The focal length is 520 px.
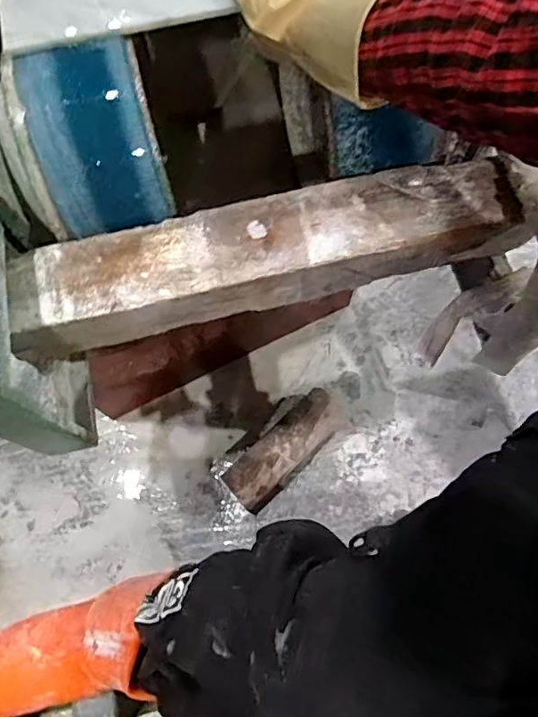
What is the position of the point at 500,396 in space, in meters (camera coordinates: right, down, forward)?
(0.489, 0.081, 1.110)

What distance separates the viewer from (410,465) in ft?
3.587

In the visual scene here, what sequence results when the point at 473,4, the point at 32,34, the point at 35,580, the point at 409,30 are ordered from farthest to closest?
the point at 35,580, the point at 32,34, the point at 409,30, the point at 473,4

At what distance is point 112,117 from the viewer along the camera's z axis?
0.532 meters

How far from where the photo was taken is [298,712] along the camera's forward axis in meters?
0.257

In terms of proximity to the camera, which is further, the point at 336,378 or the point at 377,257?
the point at 336,378

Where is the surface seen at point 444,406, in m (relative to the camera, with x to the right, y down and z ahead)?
(0.376, 0.103, 1.119)

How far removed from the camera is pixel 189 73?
1.285 metres

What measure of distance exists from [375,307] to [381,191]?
640 millimetres

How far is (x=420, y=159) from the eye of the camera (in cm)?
59.4

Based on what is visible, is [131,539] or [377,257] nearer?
[377,257]

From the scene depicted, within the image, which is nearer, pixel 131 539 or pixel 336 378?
pixel 131 539

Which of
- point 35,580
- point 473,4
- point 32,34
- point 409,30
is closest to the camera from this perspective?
point 473,4

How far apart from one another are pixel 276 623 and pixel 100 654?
29.9cm

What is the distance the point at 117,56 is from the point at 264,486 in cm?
74.8

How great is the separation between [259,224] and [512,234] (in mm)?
284

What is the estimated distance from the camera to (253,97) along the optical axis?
1.375 meters

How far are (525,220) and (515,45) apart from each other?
0.326 meters

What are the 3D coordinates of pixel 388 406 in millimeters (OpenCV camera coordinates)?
(258, 104, 1129)

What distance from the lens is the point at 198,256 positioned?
0.561 meters

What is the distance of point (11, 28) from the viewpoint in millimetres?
530

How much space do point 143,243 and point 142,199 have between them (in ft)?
0.156

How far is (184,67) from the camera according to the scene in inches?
49.82
